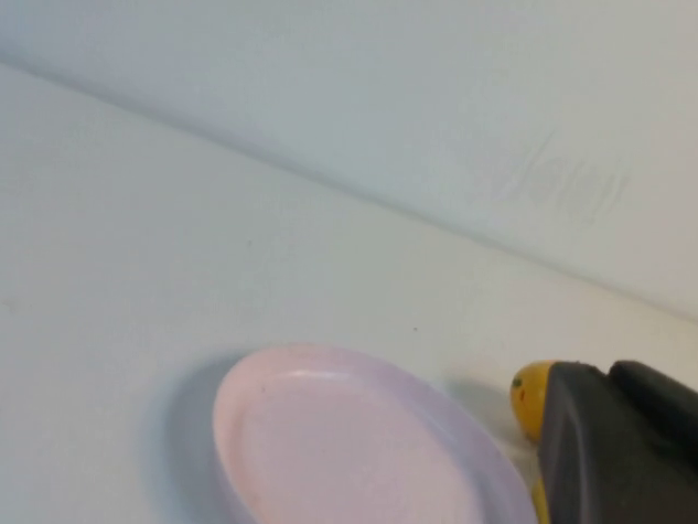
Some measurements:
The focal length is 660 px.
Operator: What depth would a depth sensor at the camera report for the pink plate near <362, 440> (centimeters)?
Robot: Approx. 37 cm
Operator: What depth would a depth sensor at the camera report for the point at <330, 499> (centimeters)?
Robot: Approx. 33 cm
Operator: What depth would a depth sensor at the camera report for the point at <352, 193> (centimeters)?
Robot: Approx. 73 cm
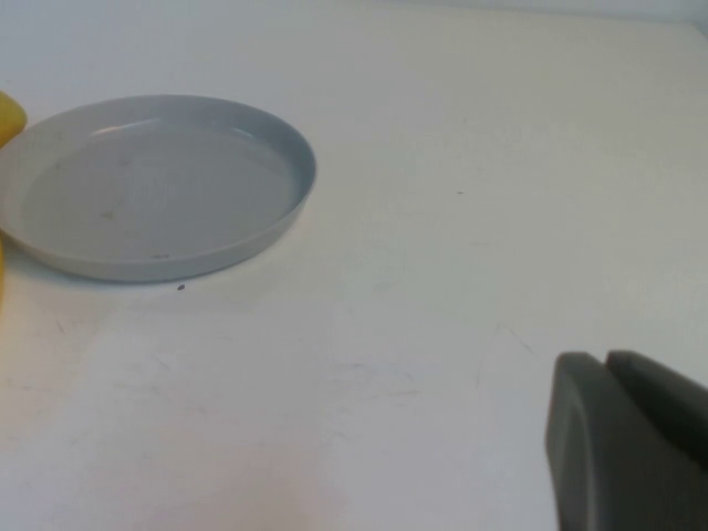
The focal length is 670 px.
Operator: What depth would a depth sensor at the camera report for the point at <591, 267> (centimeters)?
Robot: Approx. 39 cm
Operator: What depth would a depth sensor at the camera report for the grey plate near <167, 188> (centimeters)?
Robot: Approx. 41 cm
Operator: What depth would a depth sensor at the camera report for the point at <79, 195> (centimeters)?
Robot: Approx. 40 cm
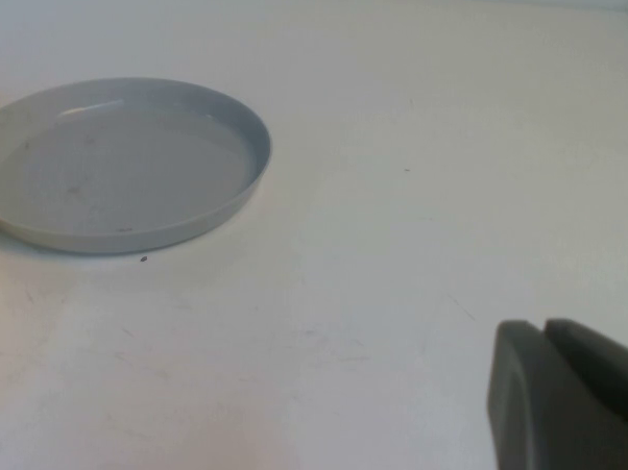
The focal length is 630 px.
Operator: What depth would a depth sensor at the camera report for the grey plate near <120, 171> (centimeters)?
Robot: Approx. 41 cm
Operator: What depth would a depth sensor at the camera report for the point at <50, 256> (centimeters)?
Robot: Approx. 35 cm
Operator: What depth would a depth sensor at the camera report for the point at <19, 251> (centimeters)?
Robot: Approx. 35 cm
